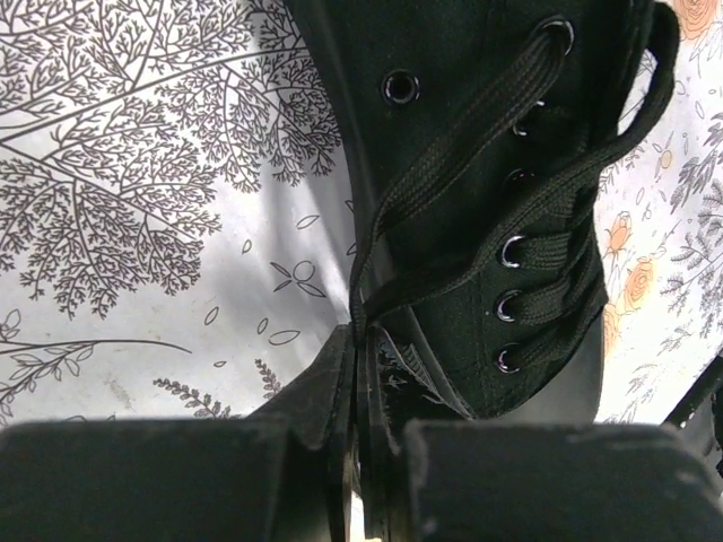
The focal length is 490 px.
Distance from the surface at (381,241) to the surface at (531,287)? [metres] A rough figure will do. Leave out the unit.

0.04

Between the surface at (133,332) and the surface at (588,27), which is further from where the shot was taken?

surface at (133,332)

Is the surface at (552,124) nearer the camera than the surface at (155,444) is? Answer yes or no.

no

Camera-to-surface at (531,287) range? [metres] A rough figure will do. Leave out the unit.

0.13

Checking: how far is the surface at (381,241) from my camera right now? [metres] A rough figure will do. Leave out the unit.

0.12

